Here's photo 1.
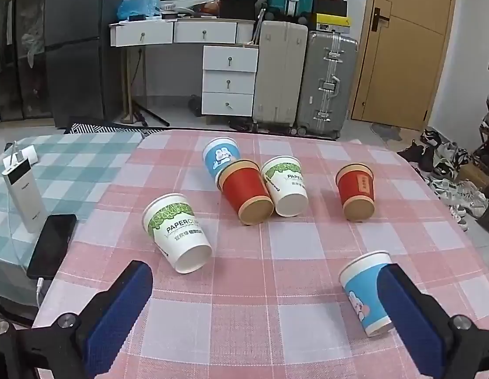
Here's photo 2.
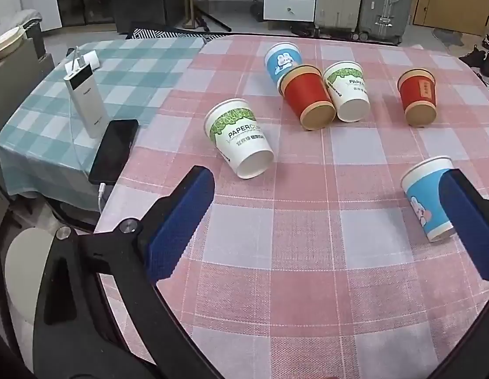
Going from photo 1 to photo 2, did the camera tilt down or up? down
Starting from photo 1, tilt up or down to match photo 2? down
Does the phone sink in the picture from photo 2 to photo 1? yes
